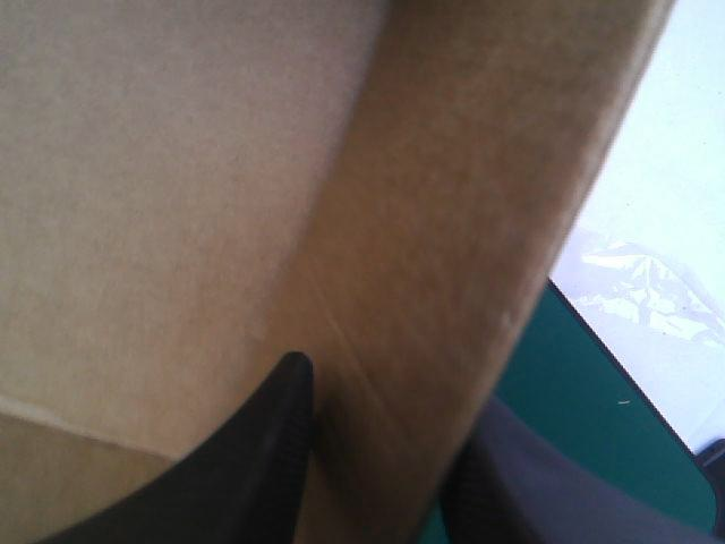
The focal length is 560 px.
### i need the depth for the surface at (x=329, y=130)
around 7.0 inches

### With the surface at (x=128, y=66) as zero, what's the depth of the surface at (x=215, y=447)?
around -3.4 inches

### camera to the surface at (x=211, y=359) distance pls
around 7.4 inches

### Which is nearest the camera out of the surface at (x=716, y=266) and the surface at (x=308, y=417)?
the surface at (x=308, y=417)

